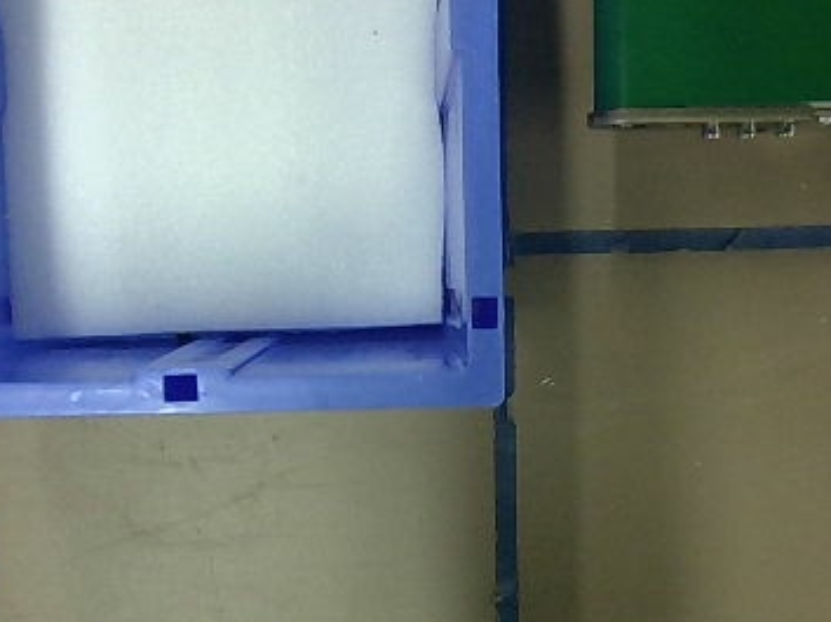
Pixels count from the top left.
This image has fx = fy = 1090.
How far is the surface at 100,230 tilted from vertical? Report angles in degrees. About 88°
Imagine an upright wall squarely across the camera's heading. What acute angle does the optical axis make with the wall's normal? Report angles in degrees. About 87°
